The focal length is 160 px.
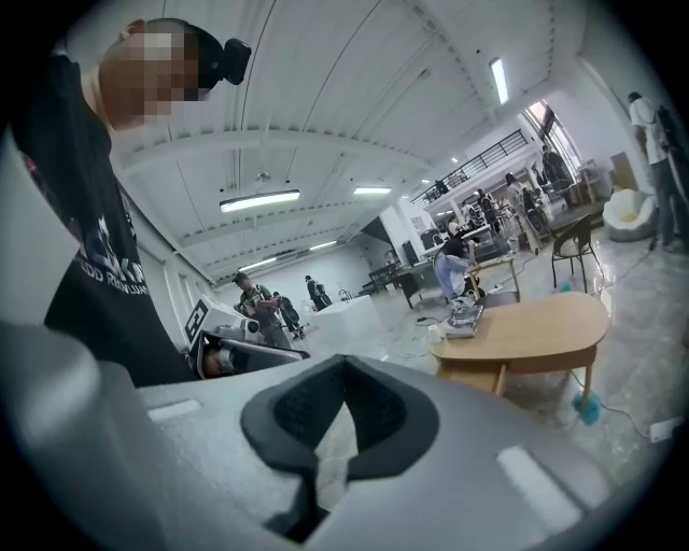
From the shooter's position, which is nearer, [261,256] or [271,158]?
[271,158]

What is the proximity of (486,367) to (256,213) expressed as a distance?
12.230 feet

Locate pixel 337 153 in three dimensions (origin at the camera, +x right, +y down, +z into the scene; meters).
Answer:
(-0.123, -1.959, 2.261)

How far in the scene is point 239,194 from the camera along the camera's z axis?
213.0 cm

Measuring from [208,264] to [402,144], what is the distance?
5388 millimetres

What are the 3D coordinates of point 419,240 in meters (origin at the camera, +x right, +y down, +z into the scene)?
(2.313, -1.068, 4.752)

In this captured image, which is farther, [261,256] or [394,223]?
[394,223]

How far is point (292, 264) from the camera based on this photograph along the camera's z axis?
4.925 m

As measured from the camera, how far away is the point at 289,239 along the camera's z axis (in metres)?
4.813

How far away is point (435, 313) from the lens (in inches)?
90.46

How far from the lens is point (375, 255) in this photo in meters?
5.580

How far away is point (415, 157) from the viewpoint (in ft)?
10.161

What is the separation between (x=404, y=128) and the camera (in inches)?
82.91

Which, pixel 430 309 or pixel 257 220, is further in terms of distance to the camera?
pixel 257 220

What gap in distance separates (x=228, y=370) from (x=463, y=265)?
2167 mm

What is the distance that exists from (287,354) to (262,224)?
3.544m

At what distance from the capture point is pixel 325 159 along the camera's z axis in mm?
2301

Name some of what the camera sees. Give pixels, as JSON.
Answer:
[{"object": "table", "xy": [533, 327]}]
